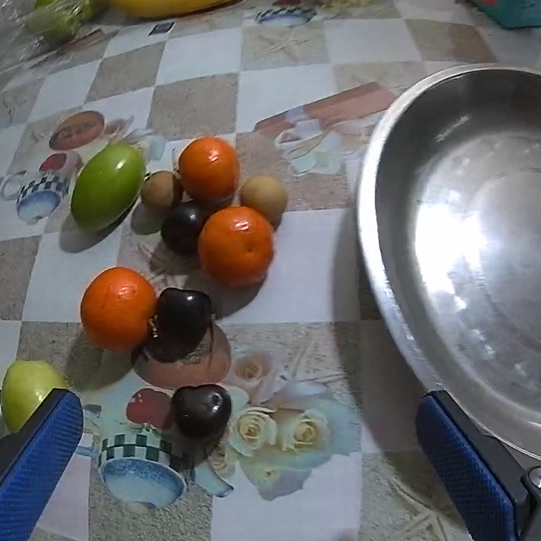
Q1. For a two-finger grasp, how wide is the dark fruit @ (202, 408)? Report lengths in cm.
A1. ~2.5 centimeters

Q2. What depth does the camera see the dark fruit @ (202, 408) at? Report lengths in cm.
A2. ~16.1 centimeters

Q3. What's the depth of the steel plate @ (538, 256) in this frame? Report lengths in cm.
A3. ~17.0 centimeters

